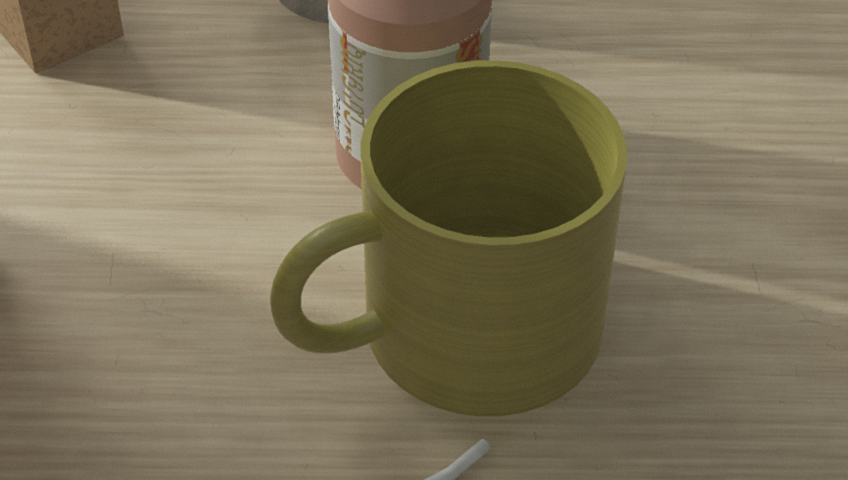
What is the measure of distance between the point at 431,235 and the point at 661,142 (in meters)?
0.180

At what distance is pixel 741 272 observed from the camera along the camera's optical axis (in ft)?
1.886

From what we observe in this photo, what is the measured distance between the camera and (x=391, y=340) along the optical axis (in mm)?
525

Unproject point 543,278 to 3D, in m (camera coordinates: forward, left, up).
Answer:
(0.482, -0.037, -0.012)

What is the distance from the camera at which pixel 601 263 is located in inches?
19.71

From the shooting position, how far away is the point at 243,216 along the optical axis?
0.593 meters

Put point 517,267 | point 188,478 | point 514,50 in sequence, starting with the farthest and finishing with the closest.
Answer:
point 514,50 → point 188,478 → point 517,267

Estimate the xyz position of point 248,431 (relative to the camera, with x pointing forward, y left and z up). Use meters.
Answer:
(0.525, 0.059, -0.064)

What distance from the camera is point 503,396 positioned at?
52.2cm

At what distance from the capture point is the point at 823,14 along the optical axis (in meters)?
0.677

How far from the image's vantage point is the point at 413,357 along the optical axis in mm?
520

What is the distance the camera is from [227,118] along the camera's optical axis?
630mm

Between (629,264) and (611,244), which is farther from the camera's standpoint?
(629,264)

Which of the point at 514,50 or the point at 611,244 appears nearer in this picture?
the point at 611,244

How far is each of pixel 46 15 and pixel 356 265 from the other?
171 mm

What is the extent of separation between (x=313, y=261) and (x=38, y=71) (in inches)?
8.60

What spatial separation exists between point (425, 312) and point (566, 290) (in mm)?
45
